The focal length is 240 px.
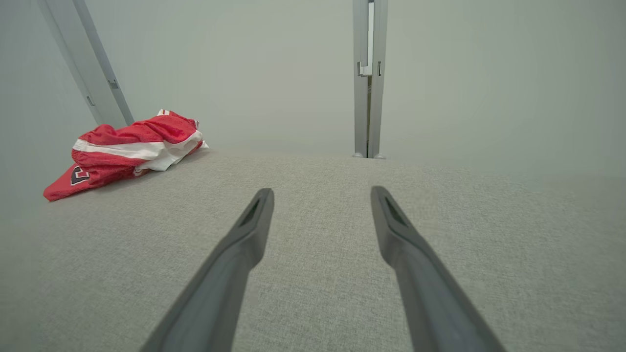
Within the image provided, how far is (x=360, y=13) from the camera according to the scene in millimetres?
580

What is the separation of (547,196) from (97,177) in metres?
0.67

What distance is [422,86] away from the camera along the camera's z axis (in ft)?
2.01

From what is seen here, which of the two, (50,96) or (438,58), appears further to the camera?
(50,96)

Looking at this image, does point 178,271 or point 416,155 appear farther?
point 416,155

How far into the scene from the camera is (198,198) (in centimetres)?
35.7

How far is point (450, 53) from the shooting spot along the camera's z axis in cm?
55.7

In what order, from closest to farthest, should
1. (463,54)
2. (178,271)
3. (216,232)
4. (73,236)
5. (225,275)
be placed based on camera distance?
(225,275), (178,271), (216,232), (73,236), (463,54)

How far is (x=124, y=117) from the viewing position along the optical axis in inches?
40.29

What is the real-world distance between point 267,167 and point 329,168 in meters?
0.11

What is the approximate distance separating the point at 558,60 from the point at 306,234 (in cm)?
65.8

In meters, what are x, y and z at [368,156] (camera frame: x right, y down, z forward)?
(0.174, -0.059, 0.759)

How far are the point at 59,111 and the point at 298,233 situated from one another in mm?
1085

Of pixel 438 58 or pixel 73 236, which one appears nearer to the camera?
pixel 73 236

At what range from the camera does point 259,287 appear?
22.1 cm

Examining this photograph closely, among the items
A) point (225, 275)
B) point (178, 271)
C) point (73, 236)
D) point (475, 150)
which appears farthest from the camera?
point (475, 150)

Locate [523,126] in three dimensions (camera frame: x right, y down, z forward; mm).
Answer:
(512, -118, 577)

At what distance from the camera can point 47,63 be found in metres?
0.77

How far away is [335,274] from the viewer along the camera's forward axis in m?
0.23

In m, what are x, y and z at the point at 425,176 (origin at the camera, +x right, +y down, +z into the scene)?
(0.169, 0.002, 0.366)

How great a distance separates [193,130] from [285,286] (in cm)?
42.0

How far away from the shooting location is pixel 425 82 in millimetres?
605

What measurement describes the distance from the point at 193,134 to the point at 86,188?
0.697ft
